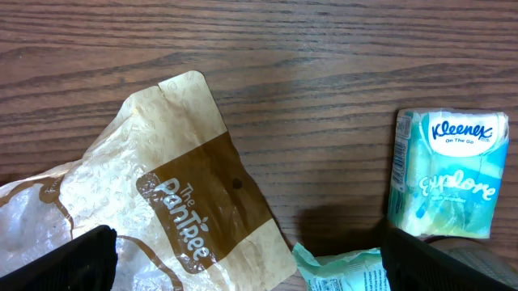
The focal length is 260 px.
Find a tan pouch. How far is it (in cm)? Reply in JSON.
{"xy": [159, 183], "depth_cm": 14.9}
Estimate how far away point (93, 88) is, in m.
0.173
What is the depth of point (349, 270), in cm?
15.6
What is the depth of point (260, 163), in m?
0.179
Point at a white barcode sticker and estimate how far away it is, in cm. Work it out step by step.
Position in the image: (401, 142)
Edges: (397, 189), (402, 138)
Span in pixels = √((402 − 397)² + (189 − 138)²) = 51 px
True span ≈ 3.2 cm
Distance = focal length × true span ÷ span in pixels = 260 × 3.2 ÷ 51 = 16.3 cm
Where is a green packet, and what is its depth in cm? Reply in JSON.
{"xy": [351, 271], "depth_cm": 15.6}
